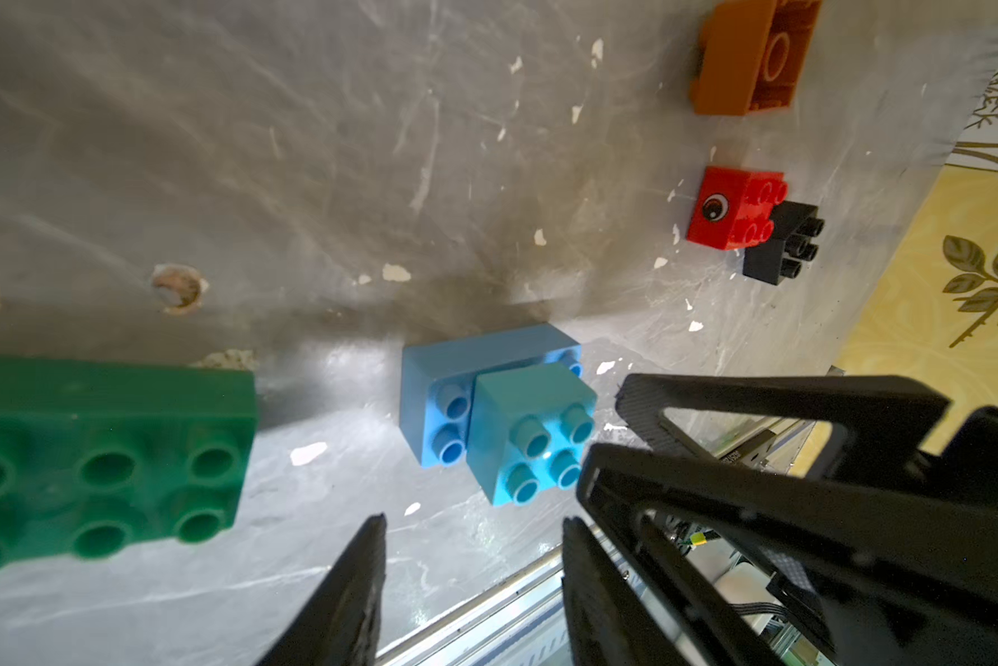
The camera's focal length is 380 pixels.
If you cropped inward from the right edge of this photo, which would be cut off first, the green brick at (83, 458) or the light blue lego brick at (534, 404)? -> The light blue lego brick
If this photo is mirrored horizontally, which side of the light blue lego brick at (534, 404) will the green brick at (83, 458) be on, left or right? -> Right
Under the rule 'ignore the green brick at (83, 458) unless it is the farther of it and the light blue lego brick at (534, 404) from the lens', is the green brick at (83, 458) ignored? -> Yes
